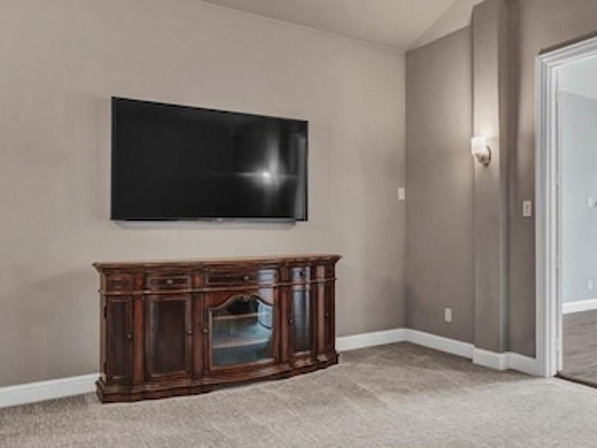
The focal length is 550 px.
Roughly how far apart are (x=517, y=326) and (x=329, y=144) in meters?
2.37

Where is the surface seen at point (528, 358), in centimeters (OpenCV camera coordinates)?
(187, 109, 420)

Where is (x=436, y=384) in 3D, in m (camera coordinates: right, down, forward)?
(1.05, 1.22, 4.00)

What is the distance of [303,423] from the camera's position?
333cm

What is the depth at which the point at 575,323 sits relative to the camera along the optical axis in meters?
6.33

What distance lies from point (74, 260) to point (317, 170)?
84.4 inches

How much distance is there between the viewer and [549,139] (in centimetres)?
417

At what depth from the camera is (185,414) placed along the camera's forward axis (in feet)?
11.8

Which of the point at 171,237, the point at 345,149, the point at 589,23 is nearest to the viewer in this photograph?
the point at 589,23

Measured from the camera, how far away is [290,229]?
5006 millimetres

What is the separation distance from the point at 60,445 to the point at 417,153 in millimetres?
3888

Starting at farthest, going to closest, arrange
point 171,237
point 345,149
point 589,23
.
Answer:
point 345,149
point 171,237
point 589,23

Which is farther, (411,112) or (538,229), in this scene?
(411,112)

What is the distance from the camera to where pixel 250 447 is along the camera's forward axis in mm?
3000

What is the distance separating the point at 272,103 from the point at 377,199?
137cm

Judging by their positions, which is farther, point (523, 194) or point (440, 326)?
point (440, 326)

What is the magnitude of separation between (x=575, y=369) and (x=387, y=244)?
2.13 metres

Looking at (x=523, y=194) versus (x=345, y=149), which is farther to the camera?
(x=345, y=149)

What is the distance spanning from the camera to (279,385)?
4.17m

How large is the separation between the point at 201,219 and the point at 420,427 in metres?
2.35

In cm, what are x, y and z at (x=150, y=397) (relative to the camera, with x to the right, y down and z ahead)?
(-100, 120, 392)

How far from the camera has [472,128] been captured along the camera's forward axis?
4.76 meters

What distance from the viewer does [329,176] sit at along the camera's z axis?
5.20 m
